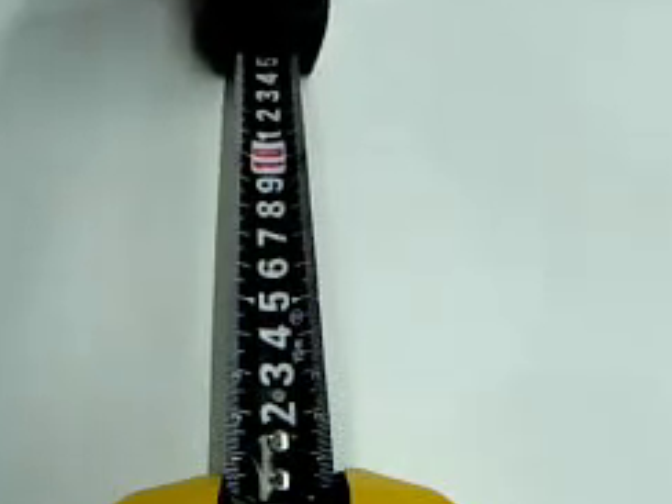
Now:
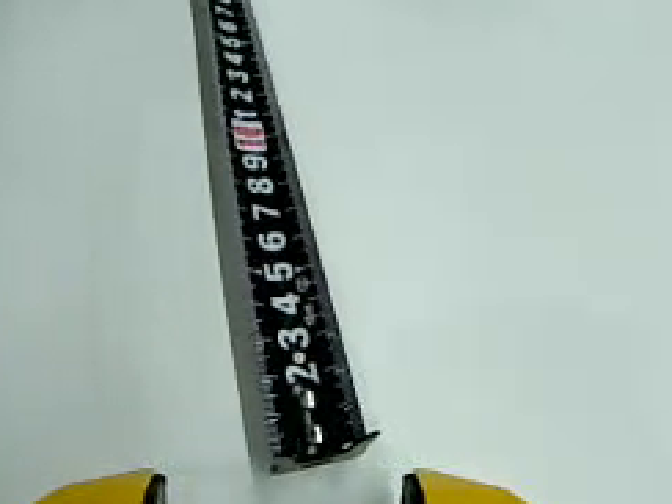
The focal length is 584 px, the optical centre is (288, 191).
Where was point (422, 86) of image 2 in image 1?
[520, 350]
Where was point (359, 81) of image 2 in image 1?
[436, 337]
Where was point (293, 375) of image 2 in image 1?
moved
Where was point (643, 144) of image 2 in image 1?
out of view
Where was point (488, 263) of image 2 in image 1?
out of view
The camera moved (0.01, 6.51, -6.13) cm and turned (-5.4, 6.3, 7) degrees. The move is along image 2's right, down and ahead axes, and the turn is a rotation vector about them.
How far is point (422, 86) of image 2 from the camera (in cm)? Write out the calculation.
In image 1: (520, 350)
Lens distortion: too large to triangulate
Depth ≈ 22.6 cm
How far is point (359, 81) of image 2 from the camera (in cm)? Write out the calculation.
In image 1: (436, 337)
Lens distortion: too large to triangulate
Depth ≈ 22.6 cm
